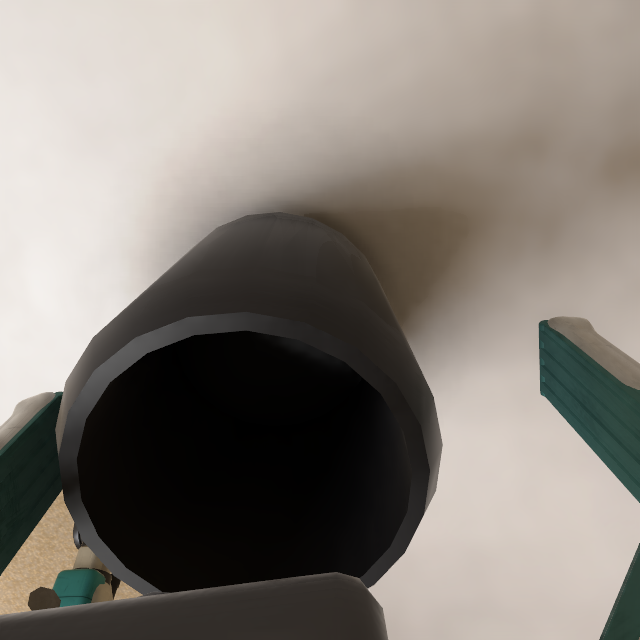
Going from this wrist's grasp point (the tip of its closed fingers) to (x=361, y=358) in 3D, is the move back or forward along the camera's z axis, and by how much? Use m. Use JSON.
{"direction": "back", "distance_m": 0.056}

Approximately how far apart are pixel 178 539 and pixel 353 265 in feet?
0.30

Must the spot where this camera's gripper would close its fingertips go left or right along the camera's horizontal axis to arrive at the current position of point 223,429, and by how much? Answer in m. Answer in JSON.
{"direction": "left", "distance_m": 0.032}

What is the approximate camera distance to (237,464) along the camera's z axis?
0.20 meters

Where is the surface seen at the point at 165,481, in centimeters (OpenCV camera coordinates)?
(-4.7, 4.9, 16.6)

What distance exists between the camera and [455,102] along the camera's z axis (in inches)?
7.92

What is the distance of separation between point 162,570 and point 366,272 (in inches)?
4.12

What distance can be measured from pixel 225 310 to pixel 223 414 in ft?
0.38

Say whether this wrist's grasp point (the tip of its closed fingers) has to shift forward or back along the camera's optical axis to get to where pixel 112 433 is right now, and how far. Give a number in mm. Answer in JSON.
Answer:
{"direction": "back", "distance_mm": 26}

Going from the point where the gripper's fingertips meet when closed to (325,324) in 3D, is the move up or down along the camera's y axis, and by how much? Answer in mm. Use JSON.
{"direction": "up", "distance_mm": 21}

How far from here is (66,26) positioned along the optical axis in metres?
0.19

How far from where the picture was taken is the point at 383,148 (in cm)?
20.6

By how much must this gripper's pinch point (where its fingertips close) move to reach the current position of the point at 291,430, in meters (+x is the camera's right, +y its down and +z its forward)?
(-0.006, 0.022, 0.048)

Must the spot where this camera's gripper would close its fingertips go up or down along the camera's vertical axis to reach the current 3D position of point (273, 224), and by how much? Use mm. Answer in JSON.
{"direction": "up", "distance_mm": 54}

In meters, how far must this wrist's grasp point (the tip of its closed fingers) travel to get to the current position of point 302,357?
0.04

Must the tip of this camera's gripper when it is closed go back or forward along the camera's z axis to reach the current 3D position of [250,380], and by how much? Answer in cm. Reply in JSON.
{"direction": "forward", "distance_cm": 4.5}

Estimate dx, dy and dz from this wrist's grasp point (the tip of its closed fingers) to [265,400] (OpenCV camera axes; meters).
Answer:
(-0.016, 0.010, 0.048)

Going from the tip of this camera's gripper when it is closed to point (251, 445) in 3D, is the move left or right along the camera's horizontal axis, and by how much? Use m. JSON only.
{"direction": "left", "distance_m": 0.021}

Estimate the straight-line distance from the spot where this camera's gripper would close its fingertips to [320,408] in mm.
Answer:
52

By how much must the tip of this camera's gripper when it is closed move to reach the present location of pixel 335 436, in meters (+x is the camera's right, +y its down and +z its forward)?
(0.011, 0.020, 0.030)
